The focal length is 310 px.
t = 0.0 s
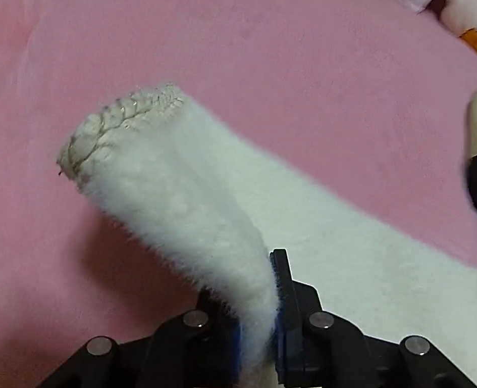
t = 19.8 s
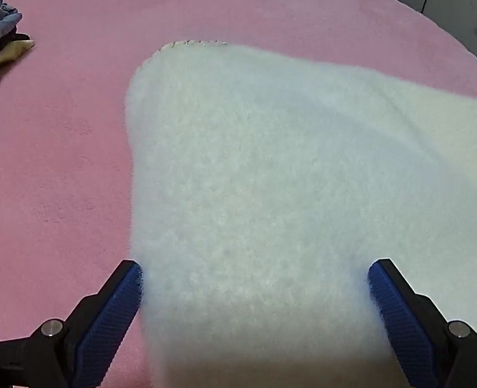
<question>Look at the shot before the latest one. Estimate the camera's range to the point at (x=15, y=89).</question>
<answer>~19.5 centimetres.</answer>
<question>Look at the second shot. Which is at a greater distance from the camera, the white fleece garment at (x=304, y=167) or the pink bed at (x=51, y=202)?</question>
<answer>The pink bed.</answer>
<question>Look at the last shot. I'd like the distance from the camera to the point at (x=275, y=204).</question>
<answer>~13.1 centimetres.</answer>
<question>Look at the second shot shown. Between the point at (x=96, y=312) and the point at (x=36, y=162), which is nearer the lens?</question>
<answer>The point at (x=96, y=312).</answer>
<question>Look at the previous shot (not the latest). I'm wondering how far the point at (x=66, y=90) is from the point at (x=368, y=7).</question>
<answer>~69.3 centimetres.</answer>
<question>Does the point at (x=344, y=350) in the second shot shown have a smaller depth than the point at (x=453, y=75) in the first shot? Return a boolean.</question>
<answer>True</answer>
